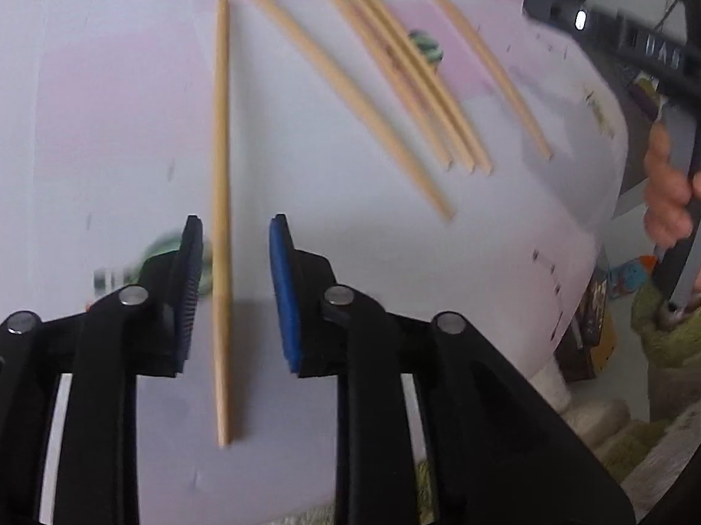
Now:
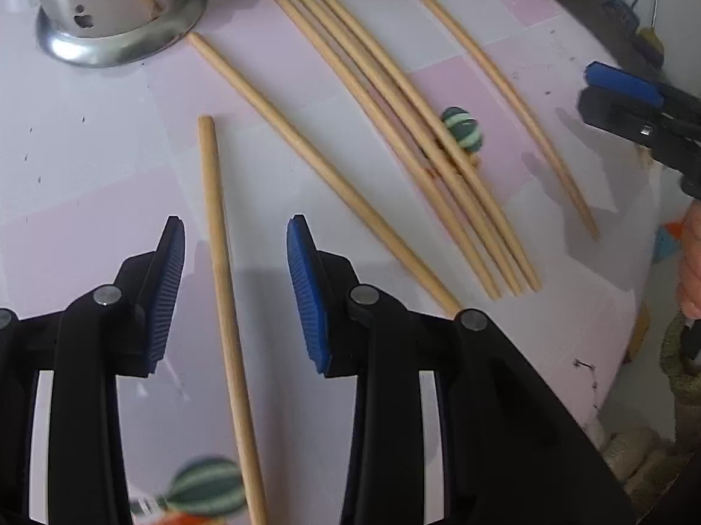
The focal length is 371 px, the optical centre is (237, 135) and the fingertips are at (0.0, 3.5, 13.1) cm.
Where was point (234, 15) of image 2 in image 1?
out of view
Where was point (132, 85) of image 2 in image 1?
out of view
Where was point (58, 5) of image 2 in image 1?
out of view
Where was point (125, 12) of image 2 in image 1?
out of view
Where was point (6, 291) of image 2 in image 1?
[34, 113]
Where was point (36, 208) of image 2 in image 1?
[76, 44]
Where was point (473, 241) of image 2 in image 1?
[428, 117]
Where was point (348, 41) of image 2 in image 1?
out of view
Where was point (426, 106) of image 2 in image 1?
[396, 23]
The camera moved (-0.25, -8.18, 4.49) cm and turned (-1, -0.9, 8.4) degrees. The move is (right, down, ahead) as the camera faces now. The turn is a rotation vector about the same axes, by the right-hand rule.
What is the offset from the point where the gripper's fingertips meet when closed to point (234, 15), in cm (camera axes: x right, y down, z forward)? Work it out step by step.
Same point in image 1: out of view, so can't triangulate
Depth by eye ≈ 22.0 cm
Right of the camera ≈ -0.1 cm
Down from the camera ≈ -7.4 cm
Offset = (right, down, depth) - fingertips = (-0.1, -7.4, 22.0) - (0.0, 3.5, 13.1) = (-0.1, -10.9, 8.9) cm
Is that point where the fingertips would close? no
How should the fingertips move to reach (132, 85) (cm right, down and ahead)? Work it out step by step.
Same point in image 1: out of view, so can't triangulate
Depth by eye ≈ 19.3 cm
Right of the camera ≈ -5.6 cm
Down from the camera ≈ -2.7 cm
Offset = (right, down, depth) - fingertips = (-5.6, -2.7, 19.3) - (0.0, 3.5, 13.1) = (-5.6, -6.2, 6.2) cm
Is that point where the fingertips would close? no
